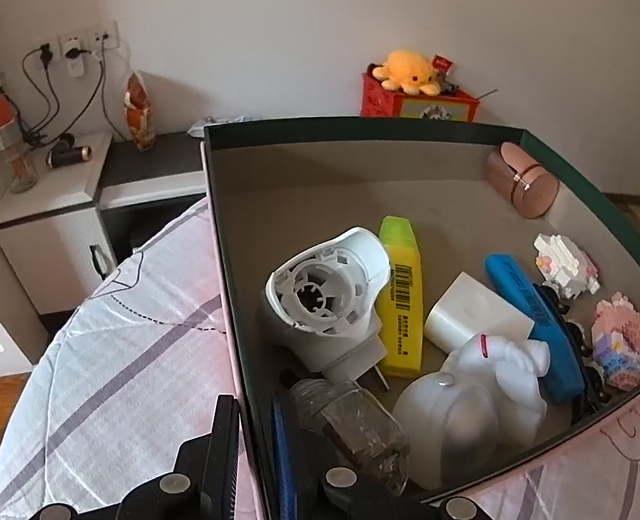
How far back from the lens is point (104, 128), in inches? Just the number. 39.5
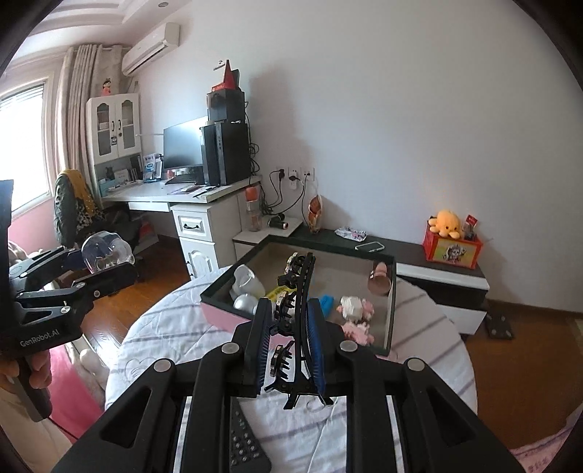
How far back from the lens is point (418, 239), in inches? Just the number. 47.9
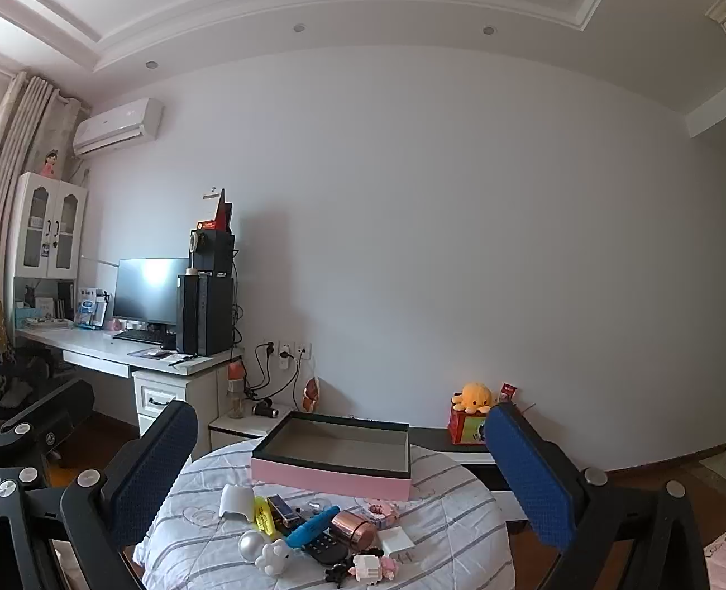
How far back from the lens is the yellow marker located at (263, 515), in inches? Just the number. 16.0
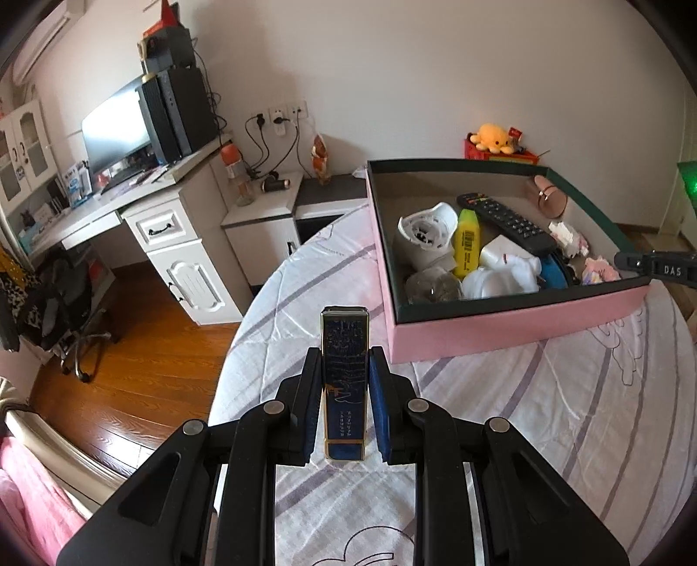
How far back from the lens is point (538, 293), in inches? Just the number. 5.3
